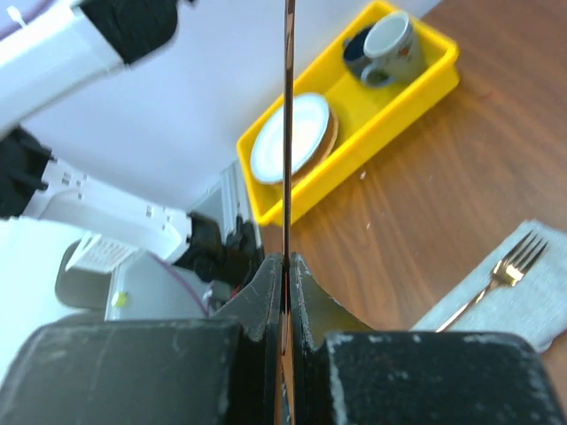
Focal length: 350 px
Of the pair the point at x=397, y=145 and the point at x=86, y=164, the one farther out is the point at x=86, y=164.
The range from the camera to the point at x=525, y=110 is 40.5 cm.
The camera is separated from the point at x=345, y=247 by 50.3 cm.
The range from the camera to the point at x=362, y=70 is 54.0 cm.
